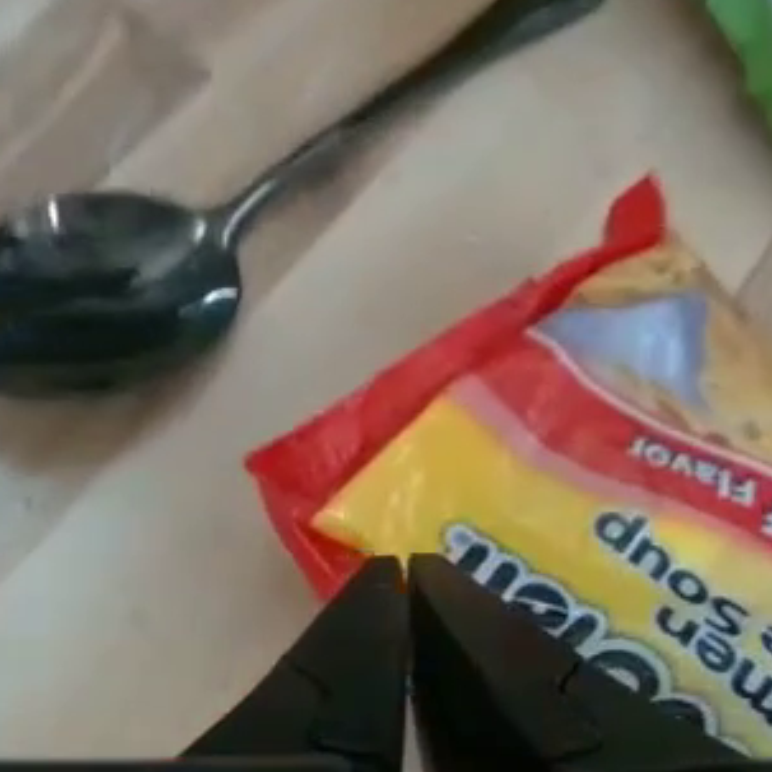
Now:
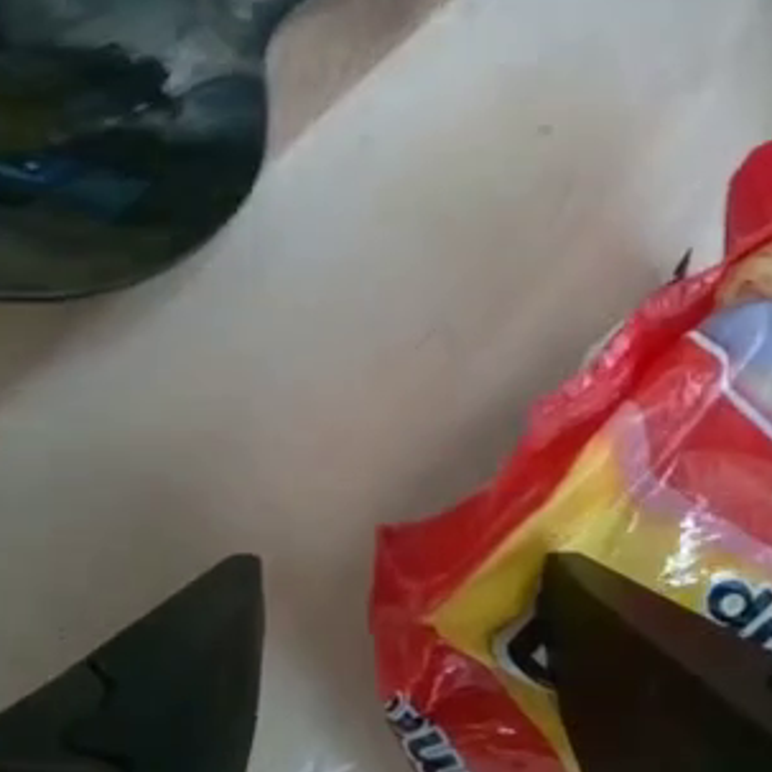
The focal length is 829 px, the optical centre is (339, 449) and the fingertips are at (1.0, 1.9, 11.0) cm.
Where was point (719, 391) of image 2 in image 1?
[567, 380]
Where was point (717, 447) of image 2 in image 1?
[569, 415]
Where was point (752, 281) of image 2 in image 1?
[583, 293]
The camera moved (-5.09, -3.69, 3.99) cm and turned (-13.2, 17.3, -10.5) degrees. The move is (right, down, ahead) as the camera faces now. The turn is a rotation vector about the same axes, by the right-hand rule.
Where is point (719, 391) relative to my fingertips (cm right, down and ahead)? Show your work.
In image 1: (567, 380)
Lens distortion: small
With the camera's turn undone = (567, 380) rotated by (13.2, -17.3, 10.5) degrees = (342, 207)
Shift in x = 342 − 719 = -377 px
Pixels from centre = 342 − 339 = 3 px
Depth = (focal length × move right − pixels from centre × move ahead) ÷ shift = (829 × (-5.09) − 3 × 3.99) ÷ (-377) = (-4219.61 − 11.97) ÷ (-377) = -4231.58 ÷ (-377) = 11.2 cm
Right of the camera = (x − centre x) × depth ÷ focal length = (719 − 339) × 11.2 ÷ 829 = 5.1 cm
Down from the camera = (y − centre y) × depth ÷ focal length = (391 − 449) × 11.2 ÷ 829 = -0.8 cm
From the fingertips = (right, down, depth) − fingertips = (5.1, -0.8, 11.2) − (1.0, 1.9, 11.0) = (4.1, -2.7, 0.2) cm
Between the fingers? no
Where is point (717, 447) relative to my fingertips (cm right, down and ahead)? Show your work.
In image 1: (569, 415)
Lens distortion: small
With the camera's turn undone = (569, 415) rotated by (13.2, -17.3, 10.5) degrees = (336, 243)
Shift in x = 336 − 717 = -381 px
Pixels from centre = 336 − 339 = -3 px
Depth = (focal length × move right − pixels from centre × move ahead) ÷ shift = (829 × (-5.09) − (-3) × 3.99) ÷ (-381) = (-4219.61 − (-11.97)) ÷ (-381) = -4207.64 ÷ (-381) = 11.0 cm
Right of the camera = (x − centre x) × depth ÷ focal length = (717 − 339) × 11.0 ÷ 829 = 5.0 cm
Down from the camera = (y − centre y) × depth ÷ focal length = (447 − 449) × 11.0 ÷ 829 = 0.0 cm
From the fingertips = (right, down, depth) − fingertips = (5.0, 0.0, 11.0) − (1.0, 1.9, 11.0) = (4.0, -1.9, 0.0) cm
Between the fingers? maybe
